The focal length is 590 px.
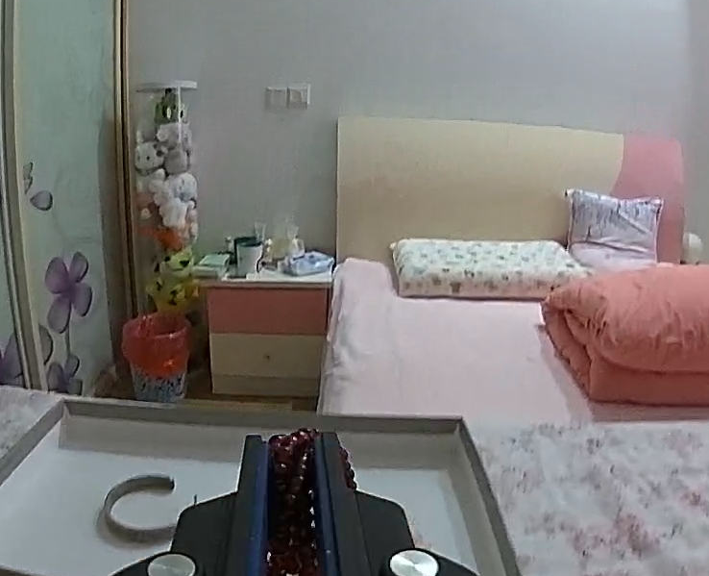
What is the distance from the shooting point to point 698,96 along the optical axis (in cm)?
224.0

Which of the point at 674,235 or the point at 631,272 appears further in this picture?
the point at 674,235

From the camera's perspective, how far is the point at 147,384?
6.746ft

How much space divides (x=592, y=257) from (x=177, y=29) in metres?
1.867

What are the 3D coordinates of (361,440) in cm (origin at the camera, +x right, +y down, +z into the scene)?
(0.7, 11.7, 44.8)

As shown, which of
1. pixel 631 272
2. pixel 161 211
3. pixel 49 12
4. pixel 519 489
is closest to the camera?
pixel 519 489

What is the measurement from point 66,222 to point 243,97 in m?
0.872

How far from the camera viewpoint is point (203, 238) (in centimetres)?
239.8

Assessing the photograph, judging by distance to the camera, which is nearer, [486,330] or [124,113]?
[486,330]

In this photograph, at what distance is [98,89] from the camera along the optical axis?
2041mm

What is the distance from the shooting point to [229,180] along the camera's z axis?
7.695 feet

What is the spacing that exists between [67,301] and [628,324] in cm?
171.1

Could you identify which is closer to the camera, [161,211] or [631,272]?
[631,272]

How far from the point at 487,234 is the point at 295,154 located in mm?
825

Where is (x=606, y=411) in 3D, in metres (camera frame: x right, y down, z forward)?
(0.558, 0.263, 1.201)

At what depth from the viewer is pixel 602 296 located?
128.8cm

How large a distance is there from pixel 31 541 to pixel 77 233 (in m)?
1.829

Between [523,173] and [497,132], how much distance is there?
0.192 metres

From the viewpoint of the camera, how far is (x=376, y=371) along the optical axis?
1.381m

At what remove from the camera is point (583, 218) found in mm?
2199

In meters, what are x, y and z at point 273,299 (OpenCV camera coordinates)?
(-0.287, 0.040, 2.093)

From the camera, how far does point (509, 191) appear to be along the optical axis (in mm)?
2285

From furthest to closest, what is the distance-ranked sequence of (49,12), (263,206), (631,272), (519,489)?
1. (263,206)
2. (49,12)
3. (631,272)
4. (519,489)
